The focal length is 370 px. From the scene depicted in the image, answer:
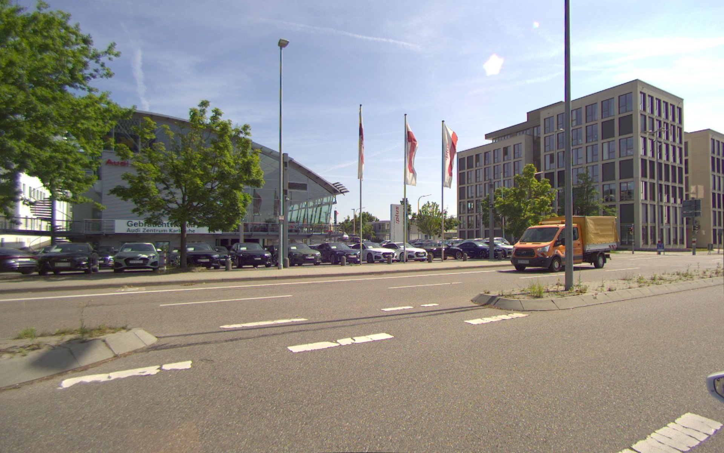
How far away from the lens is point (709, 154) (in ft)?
250

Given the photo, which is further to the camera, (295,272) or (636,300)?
(295,272)

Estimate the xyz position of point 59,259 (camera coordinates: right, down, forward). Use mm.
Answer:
(-12829, 1211, 15570)

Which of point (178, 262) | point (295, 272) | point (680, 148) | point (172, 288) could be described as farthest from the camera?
point (680, 148)

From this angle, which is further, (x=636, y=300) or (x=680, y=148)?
(x=680, y=148)

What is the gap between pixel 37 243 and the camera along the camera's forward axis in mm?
60932

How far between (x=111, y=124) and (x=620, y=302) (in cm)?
1741

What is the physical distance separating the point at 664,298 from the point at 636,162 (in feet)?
214

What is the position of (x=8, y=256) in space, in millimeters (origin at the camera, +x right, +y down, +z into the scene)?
(-16912, 1244, 17626)

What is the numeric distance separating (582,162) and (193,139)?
229ft

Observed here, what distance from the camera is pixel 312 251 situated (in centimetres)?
2135

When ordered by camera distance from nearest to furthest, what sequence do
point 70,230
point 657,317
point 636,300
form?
point 657,317 < point 636,300 < point 70,230

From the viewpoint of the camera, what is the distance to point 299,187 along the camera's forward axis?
38533 mm

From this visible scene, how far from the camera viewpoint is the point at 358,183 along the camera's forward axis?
819 inches

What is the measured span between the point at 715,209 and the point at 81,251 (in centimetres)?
10520

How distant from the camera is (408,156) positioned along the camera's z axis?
75.8ft

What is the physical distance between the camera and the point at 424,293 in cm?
908

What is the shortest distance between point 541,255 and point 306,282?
11.1 m

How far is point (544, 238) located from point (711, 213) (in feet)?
282

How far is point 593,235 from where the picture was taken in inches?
731

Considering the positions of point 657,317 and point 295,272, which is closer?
point 657,317

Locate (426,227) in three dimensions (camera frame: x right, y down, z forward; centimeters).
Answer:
(897, -22, 5374)

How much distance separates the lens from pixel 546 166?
73.2 m
